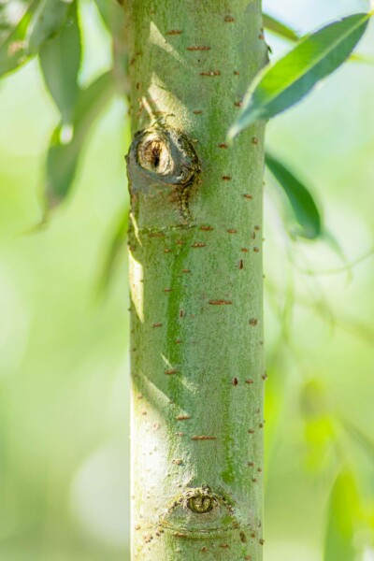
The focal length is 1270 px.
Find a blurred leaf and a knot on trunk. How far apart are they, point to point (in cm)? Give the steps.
Blurred leaf: at (79, 133), depth: about 64.9 cm
Knot on trunk: at (163, 167), depth: about 46.9 cm
Offset in the image plane: about 5.7 cm
Depth offset = 64.9 - 46.9 = 18.0 cm
Straight-line distance = sqrt(offset in the image plane^2 + depth offset^2) = sqrt(5.7^2 + 18.0^2) = 18.9 cm
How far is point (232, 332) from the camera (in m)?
0.472
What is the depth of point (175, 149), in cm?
46.8
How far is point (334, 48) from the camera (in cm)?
44.6
